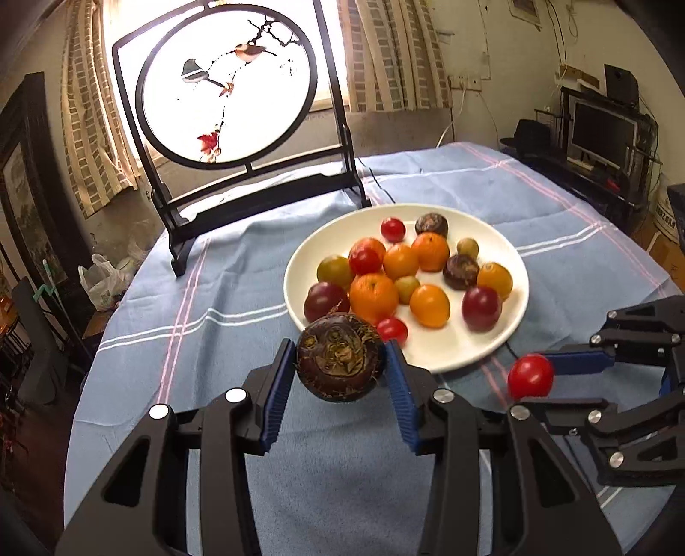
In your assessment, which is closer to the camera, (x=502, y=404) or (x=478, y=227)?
(x=502, y=404)

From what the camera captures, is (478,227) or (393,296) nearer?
(393,296)

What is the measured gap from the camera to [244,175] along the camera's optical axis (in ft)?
1.296

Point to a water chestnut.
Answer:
(340,361)

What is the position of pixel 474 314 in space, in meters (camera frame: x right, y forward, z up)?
(0.112, 0.196, -0.027)

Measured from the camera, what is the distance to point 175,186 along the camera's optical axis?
98.2 centimetres

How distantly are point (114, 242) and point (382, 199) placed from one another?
1376 mm

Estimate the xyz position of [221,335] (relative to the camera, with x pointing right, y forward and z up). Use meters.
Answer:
(-0.128, 0.265, -0.059)

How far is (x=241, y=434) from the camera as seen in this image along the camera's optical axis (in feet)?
0.209

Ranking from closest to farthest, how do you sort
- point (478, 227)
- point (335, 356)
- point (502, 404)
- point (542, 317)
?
point (335, 356) < point (502, 404) < point (542, 317) < point (478, 227)

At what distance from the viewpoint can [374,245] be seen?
27.7cm

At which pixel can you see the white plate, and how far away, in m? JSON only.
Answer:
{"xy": [512, 260], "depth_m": 0.239}

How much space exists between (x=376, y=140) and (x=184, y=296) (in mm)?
1030

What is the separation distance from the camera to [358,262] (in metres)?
0.250

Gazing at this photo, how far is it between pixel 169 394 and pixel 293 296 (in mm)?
171

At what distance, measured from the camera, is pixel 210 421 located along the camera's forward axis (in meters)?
0.063

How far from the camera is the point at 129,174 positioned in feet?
2.606

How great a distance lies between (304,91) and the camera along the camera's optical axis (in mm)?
343

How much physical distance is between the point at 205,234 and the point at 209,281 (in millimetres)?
173
